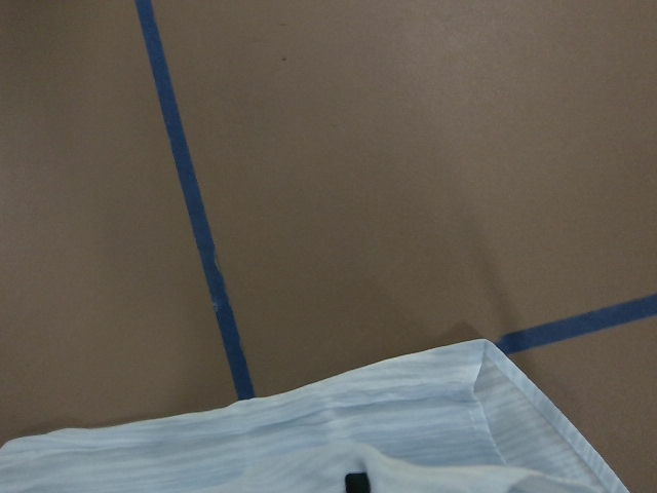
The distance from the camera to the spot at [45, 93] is 29.1 cm.
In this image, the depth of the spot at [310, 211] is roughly 25.8 cm.
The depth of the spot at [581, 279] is 23.1 cm.
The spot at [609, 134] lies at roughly 23.5 cm from the camera.
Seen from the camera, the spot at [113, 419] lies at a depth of 26.0 cm.
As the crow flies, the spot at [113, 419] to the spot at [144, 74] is 19.8 cm.
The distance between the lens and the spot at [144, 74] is 28.2 cm.
